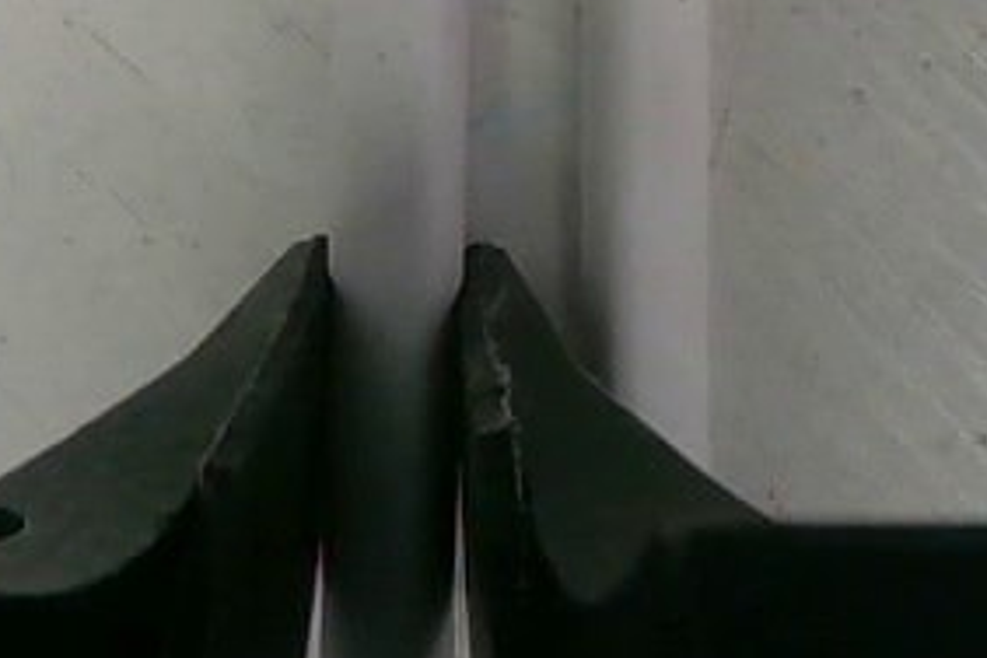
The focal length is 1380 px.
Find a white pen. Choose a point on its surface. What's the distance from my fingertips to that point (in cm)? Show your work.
Where the fingertips would meet: pixel (397, 281), depth ≈ 14.9 cm
White pen: pixel (404, 1), depth ≈ 12.8 cm
Forward = object depth − fingertip depth = 12.8 − 14.9 = -2.1 cm
Right of the fingertips ≈ 0.1 cm
Down from the fingertips ≈ -2.8 cm
Distance = √(forward² + right² + down²) = √((-2.1)² + 0.1² + (-2.8)²) = 3.5 cm
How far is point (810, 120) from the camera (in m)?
0.14
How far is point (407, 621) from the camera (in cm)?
12.6
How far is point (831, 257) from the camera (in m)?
0.14
